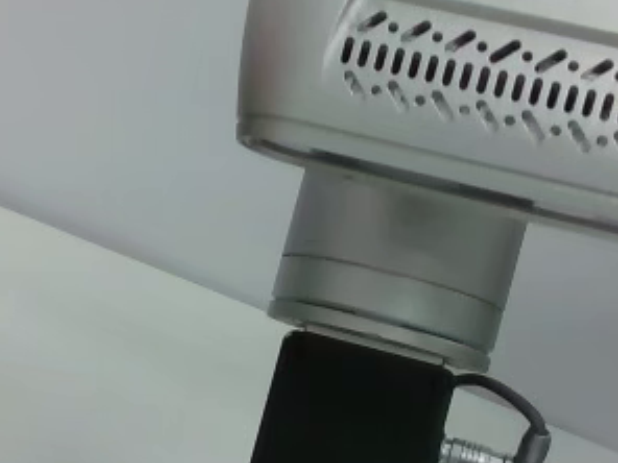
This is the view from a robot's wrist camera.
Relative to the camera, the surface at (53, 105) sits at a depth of 88.3 centimetres.
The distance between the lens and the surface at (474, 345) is 28.6 centimetres.
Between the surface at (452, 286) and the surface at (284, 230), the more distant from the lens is the surface at (284, 230).
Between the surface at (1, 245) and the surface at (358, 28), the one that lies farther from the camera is the surface at (1, 245).
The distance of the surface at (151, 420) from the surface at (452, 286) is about 36.5 centimetres.
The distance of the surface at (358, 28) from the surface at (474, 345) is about 8.0 centimetres.
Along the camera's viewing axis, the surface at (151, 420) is 62.2 centimetres out.
